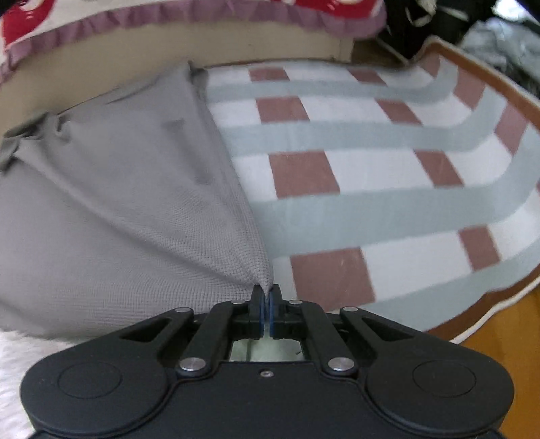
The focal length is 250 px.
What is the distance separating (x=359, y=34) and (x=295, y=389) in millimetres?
544

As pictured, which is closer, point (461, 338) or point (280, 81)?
point (461, 338)

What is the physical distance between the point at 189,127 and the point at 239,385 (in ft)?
1.075

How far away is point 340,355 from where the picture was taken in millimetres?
61

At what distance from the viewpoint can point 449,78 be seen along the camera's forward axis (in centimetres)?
32.2

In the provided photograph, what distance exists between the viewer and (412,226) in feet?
0.797

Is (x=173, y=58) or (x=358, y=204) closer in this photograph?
(x=358, y=204)

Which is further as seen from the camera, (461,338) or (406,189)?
(406,189)

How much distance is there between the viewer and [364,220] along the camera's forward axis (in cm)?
24.8

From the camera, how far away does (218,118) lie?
0.333 metres

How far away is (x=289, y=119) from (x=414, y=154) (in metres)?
0.185

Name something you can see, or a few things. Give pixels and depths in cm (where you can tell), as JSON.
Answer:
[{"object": "checked blanket", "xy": [371, 168], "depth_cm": 28.2}, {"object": "ruffled bedcover", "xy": [209, 13]}]

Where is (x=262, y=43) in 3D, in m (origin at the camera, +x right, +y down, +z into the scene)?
(-0.007, -0.389, 0.396)

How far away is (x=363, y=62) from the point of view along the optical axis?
448mm

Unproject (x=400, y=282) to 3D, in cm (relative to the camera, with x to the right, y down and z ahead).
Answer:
(12.8, 4.2, 21.4)

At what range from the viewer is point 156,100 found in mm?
352

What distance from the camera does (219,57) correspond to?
1.349ft

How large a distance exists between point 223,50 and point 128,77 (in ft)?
0.696
